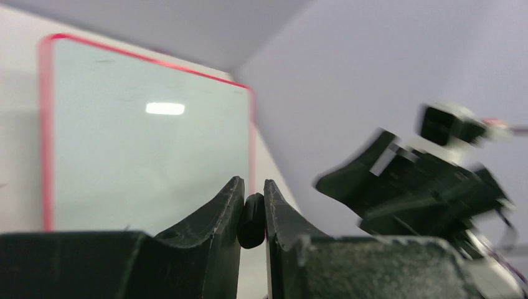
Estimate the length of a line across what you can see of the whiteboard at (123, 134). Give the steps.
True span: about 37.0 cm
Opposite edges: (42, 134), (251, 134)
Span in the image = 251 - 42 = 209 px
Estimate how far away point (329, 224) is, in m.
0.899
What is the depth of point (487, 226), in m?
0.627
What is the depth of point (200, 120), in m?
0.494
